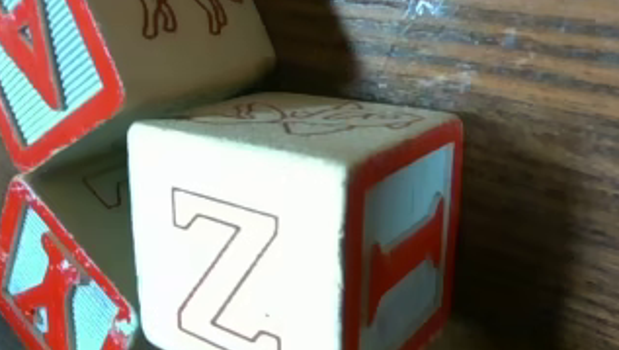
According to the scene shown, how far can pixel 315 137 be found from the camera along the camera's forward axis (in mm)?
67

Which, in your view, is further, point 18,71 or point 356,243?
point 18,71

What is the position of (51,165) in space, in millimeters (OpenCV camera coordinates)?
(-36, -1, 87)

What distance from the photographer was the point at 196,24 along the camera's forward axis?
3.25 inches

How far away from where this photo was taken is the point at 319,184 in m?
0.06

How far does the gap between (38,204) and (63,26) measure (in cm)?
2.8

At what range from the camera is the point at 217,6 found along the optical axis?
0.284 ft

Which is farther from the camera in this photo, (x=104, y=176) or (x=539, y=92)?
(x=104, y=176)

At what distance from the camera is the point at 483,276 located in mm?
86

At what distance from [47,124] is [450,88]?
5.3 cm

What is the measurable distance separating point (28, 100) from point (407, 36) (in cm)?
5.1

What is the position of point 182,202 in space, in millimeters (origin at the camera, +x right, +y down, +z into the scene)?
(-14, 3, 70)

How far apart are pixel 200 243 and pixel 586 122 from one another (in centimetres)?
4.6

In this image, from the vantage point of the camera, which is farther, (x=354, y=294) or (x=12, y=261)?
(x=12, y=261)

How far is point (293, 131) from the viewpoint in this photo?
68mm

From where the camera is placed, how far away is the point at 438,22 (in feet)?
0.26

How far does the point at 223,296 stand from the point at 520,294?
0.04 metres

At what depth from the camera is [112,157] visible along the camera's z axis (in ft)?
0.31

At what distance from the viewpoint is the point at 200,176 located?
0.07m

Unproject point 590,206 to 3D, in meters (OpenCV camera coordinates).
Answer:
(0.033, 0.004, 0.076)
